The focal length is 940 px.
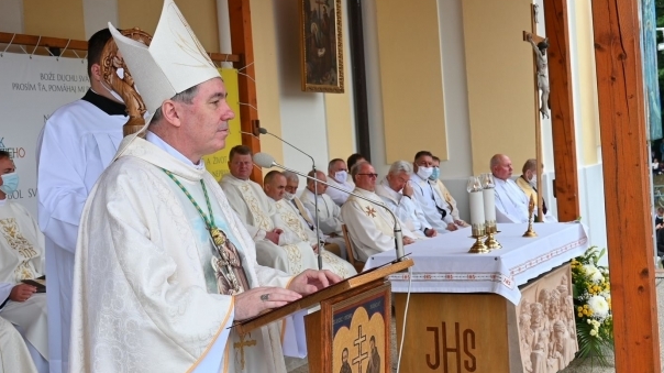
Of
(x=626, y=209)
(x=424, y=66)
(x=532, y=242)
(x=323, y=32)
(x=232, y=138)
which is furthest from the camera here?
(x=424, y=66)

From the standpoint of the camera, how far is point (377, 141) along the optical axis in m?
13.1

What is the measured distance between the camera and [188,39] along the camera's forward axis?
9.23ft

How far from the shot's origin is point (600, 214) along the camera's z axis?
14.7 meters

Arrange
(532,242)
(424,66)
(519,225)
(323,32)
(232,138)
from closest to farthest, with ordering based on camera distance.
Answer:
(532,242)
(519,225)
(232,138)
(323,32)
(424,66)

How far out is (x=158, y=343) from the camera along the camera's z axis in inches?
96.4

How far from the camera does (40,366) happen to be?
5430mm

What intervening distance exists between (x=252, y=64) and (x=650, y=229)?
556 cm

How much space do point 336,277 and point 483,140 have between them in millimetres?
10208

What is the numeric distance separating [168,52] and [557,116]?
188 inches

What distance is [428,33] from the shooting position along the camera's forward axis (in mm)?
12882

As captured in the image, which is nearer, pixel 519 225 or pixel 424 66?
pixel 519 225

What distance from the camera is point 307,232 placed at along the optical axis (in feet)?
29.6

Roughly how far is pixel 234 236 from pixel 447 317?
2557 millimetres

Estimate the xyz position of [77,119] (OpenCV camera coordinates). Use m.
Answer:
(-0.94, -0.25, 3.45)

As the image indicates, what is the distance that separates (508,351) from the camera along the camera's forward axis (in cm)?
505

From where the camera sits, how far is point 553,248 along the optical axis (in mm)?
5839

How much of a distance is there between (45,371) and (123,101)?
103 inches

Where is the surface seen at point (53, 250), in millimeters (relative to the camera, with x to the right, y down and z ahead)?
(-1052, 241, 3525)

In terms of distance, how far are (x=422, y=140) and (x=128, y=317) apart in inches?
422

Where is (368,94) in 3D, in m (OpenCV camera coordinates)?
(0.51, -1.29, 13.15)

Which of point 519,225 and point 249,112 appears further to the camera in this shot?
point 249,112
